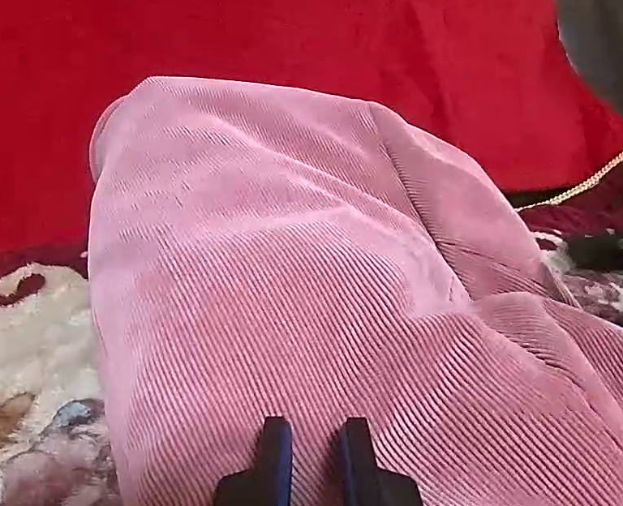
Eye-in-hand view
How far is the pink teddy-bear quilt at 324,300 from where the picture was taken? Not found.
how far away is the spot at pixel 466,453 from the spot at pixel 20,197 0.386 m.
